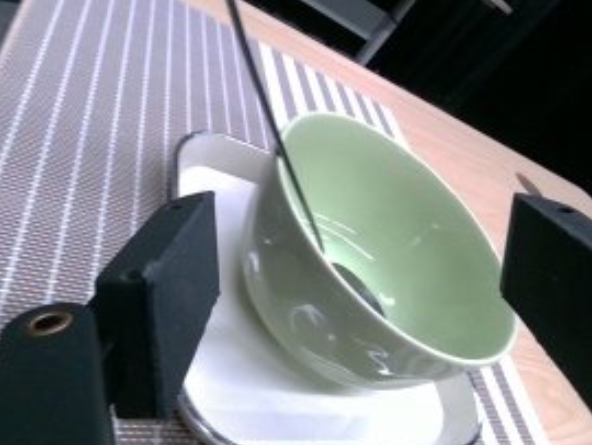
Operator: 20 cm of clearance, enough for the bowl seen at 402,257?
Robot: Yes
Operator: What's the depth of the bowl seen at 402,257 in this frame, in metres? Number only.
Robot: 0.243
